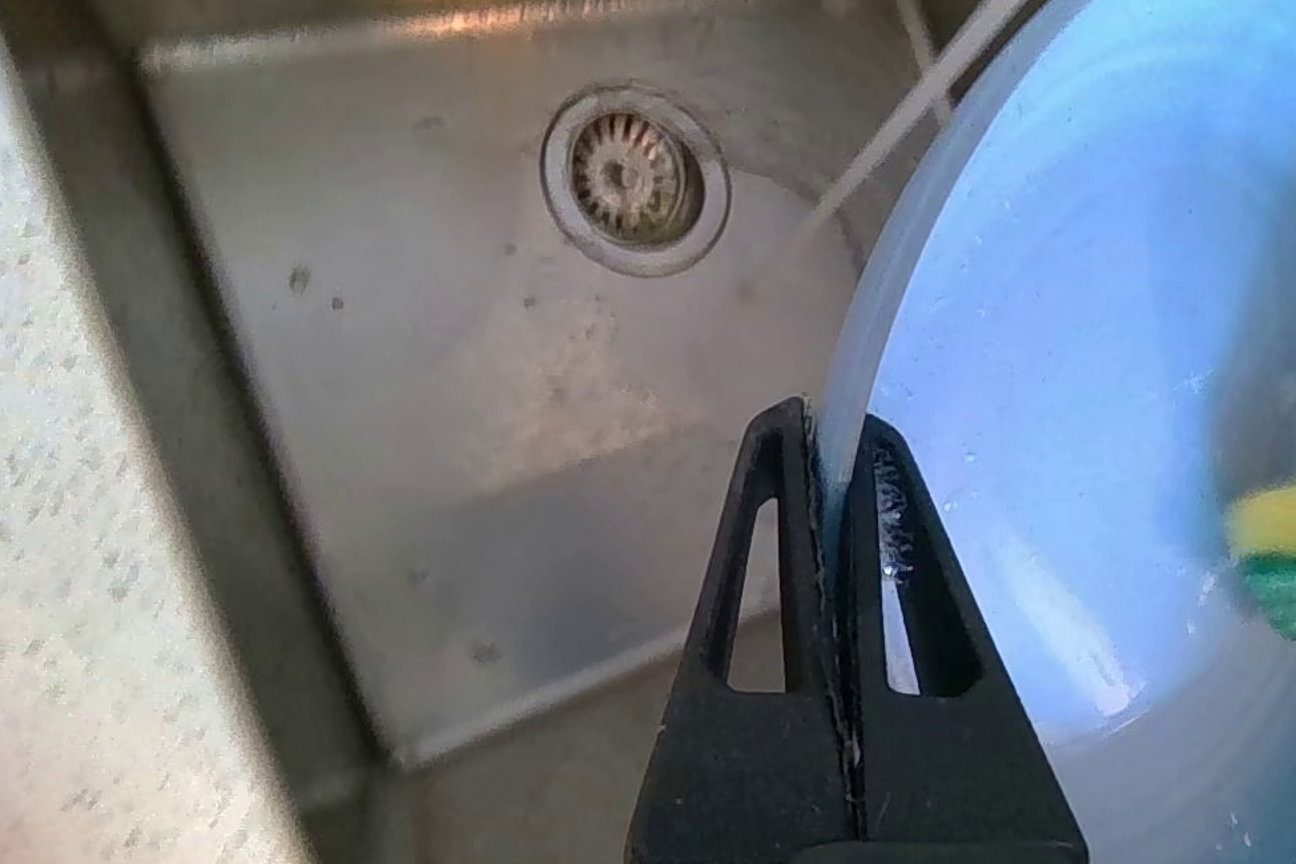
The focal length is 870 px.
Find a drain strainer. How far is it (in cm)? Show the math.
Position in the image: (635, 171)
Edge pixels: (561, 108), (705, 252)
Span in the image = √((705 - 561)² + (252 - 108)²) = 204 px
Physical span ≈ 11.9 cm
Depth = focal length × physical span / span in the image = 870 × 11.9 / 204 = 50.8 cm
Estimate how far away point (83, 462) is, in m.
0.219
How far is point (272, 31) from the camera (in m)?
0.439
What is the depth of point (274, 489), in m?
0.424
